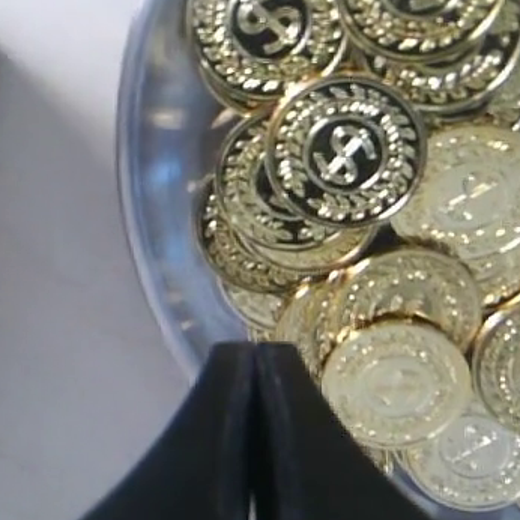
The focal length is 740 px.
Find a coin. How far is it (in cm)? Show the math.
Location: (396, 383)
Edge pixels: (352, 332), (438, 430)
Size in pixels = sqrt((438 - 352)^2 + (430 - 332)^2) = 130 px
True size ≈ 3.1 cm
Distance = focal length * true size / size in pixels = 740 * 3.1 / 130 = 17.6 cm
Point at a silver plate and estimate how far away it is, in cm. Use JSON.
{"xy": [169, 136], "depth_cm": 16.3}
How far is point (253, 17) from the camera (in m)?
0.153
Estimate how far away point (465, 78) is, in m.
0.153
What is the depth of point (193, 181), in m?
0.168
